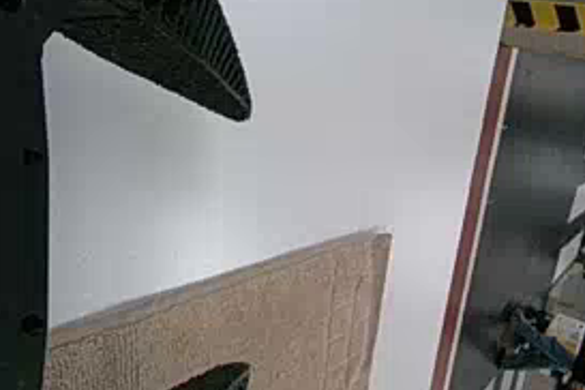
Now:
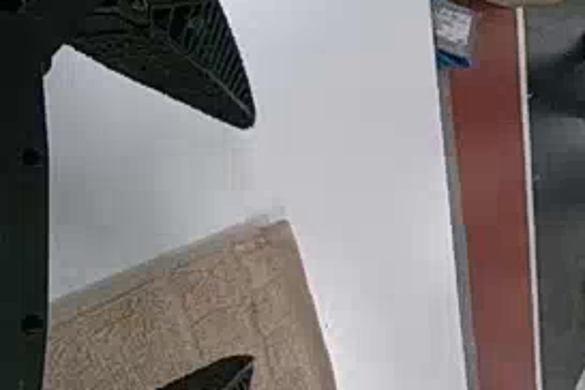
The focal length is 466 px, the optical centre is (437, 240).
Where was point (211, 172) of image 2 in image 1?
[367, 180]
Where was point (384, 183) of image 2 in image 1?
[436, 202]
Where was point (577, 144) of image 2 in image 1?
[532, 181]
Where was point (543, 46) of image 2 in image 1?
[527, 86]
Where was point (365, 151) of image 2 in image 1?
[433, 179]
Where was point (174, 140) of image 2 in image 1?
[359, 159]
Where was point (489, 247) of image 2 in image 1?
hidden
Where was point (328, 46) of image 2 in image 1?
[436, 111]
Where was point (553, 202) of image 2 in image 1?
[499, 228]
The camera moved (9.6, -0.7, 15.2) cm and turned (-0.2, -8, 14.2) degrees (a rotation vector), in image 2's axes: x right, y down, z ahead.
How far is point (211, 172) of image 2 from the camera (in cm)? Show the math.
Match in image 1: (367, 180)
Lens distortion: small
With the camera's turn undone = (367, 180) rotated by (0.2, 8, -14.2) degrees = (419, 190)
Disparity in x = 419 - 211 = 208 px
Pixels from centre = 419 - 437 = -18 px
Depth = (focal length · move right - pixels from centre · move ahead) / disparity = (466 · 9.6 - (-18) · 15.2) / 208 = (4473.6 - (-273.6)) / 208 = 4747.2 / 208 = 22.8 cm
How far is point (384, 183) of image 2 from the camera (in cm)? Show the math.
Match in image 1: (436, 202)
Lens distortion: small
With the camera's turn undone = (436, 202) rotated by (0.2, 8, -14.2) degrees = (491, 193)
Disparity in x = 491 - 384 = 107 px
Pixels from centre = 491 - 437 = 54 px
Depth = (focal length · move right - pixels from centre · move ahead) / disparity = (466 · 9.6 - 54 · 15.2) / 107 = (4473.6 - 820.8) / 107 = 3652.8 / 107 = 34.1 cm
